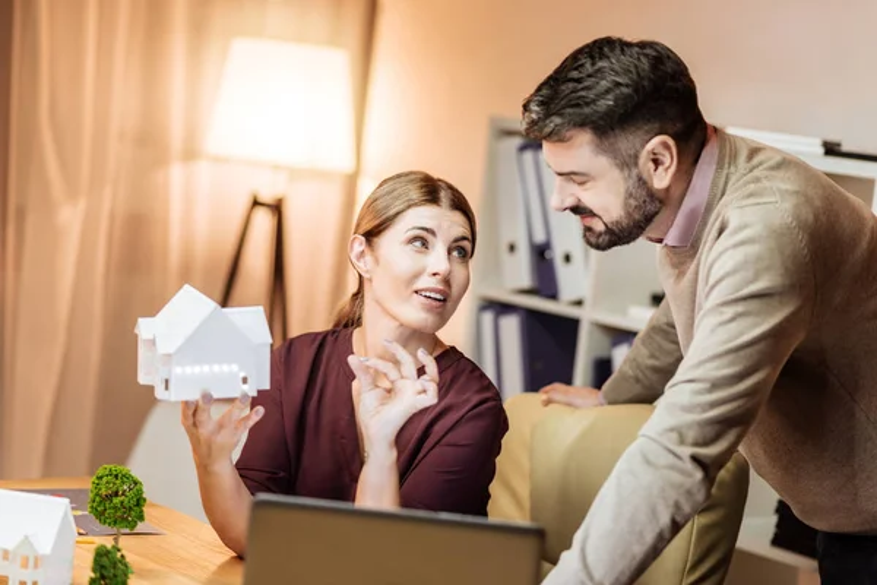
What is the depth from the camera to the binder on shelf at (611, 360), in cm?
320.5
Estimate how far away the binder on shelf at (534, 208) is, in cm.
341.4
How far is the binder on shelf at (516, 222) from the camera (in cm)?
348.0
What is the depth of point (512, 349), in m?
3.527
